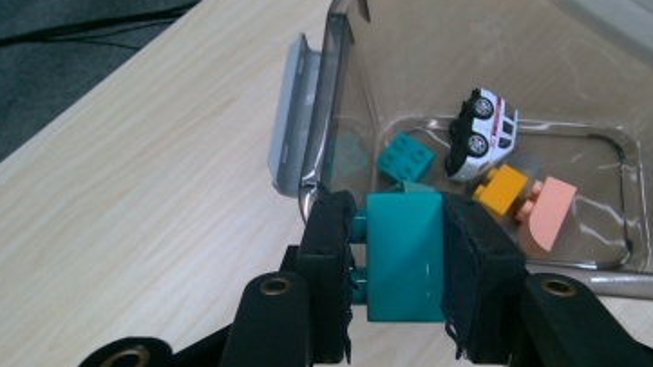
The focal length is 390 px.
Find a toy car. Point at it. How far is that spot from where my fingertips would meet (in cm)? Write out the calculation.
Where the fingertips would meet: pixel (393, 232), depth ~ 11.4 cm
Toy car: pixel (480, 131), depth ~ 26.3 cm
Forward = object depth - fingertip depth = 26.3 - 11.4 = 14.9 cm
Right of the fingertips ~ 7.1 cm
Down from the fingertips ~ -5.8 cm
Total distance = sqrt(forward**2 + right**2 + down**2) = sqrt(14.9**2 + 7.1**2 + (-5.8)**2) = 17.5 cm
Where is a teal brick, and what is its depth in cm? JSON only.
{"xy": [404, 255], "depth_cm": 9.7}
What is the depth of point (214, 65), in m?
0.363
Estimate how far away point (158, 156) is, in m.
0.341
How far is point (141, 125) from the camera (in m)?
0.352
